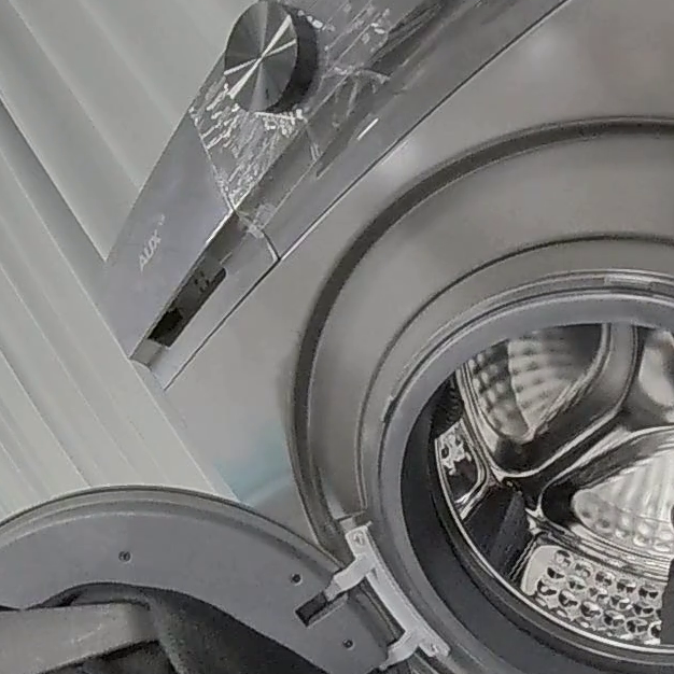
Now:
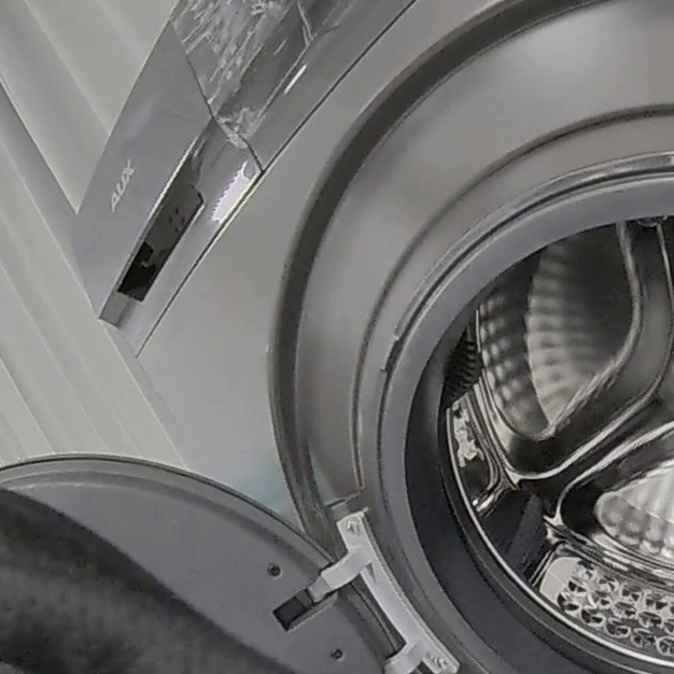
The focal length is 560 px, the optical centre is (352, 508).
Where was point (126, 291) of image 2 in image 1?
[156, 339]
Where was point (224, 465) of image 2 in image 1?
[244, 482]
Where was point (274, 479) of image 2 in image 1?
[290, 497]
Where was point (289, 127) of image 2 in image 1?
[300, 226]
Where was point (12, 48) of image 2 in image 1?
[4, 55]
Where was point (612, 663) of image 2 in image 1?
[578, 647]
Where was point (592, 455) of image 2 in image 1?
[568, 457]
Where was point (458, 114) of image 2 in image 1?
[440, 228]
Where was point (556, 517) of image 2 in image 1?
[537, 510]
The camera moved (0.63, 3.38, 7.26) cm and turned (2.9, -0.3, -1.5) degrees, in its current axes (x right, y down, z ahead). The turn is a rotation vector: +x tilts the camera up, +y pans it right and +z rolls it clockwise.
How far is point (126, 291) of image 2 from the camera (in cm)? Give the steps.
Match in image 1: (156, 339)
Lens distortion: too large to triangulate
Estimated depth: about 37.3 cm
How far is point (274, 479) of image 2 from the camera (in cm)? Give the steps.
Match in image 1: (290, 497)
Lens distortion: small
Without the rotation = (290, 497) rotated by (-2.9, 0.3, 1.5) degrees = (293, 524)
Shift in y = 524 - 479 = 45 px
Pixels from centre = 524 - 508 = 16 px
Depth = (focal length * move down - pixels from centre * move ahead) / shift = (560 * 3.38 - 16 * 7.26) / 45 = (1892.8 - 116.16) / 45 = 1776.64 / 45 = 39.5 cm
